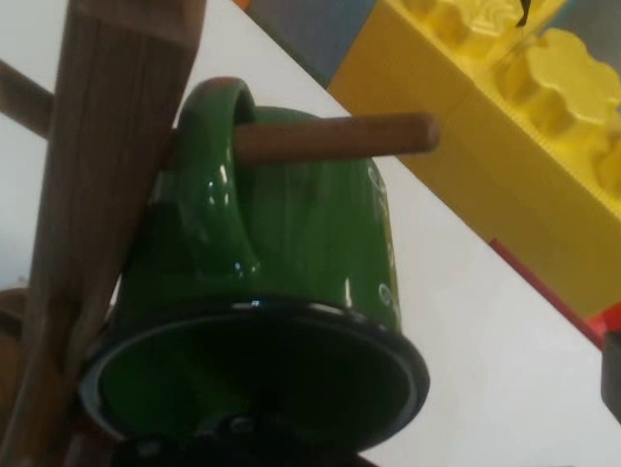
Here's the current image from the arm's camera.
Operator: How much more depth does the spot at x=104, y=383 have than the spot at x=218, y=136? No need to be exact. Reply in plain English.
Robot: Relative to the spot at x=218, y=136, the spot at x=104, y=383 is further back by 26 millimetres.
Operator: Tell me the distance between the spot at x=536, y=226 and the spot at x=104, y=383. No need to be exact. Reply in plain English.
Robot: The distance of the spot at x=536, y=226 from the spot at x=104, y=383 is about 760 millimetres.
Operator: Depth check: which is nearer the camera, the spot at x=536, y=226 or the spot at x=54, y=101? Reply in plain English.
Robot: Looking at the spot at x=536, y=226 and the spot at x=54, y=101, what sits nearer the lens is the spot at x=54, y=101.
